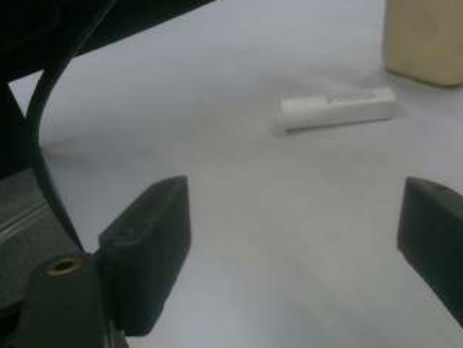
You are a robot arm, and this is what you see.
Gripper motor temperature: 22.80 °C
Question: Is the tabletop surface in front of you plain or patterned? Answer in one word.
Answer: Plain

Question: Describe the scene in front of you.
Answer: Two dark gripper fingers reach in over a smooth whitish surface, with a small white cylinder lying on its side beyond them. Part of a cream-colored object shows at the top right corner. A dark cable and other dark equipment are visible on the left.

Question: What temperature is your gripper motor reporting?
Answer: 22.80 °C

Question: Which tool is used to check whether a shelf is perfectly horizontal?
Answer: A spirit level

Question: Grasp planning: width of the white tube at pixel (339, 109)? Answer in cm. Answer in a sentence.
Answer: A gripper closing on the white tube at pixel (339, 109) needs an opening of about 2.3 cm.

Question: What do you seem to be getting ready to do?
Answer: Probably pick up the white cylinder

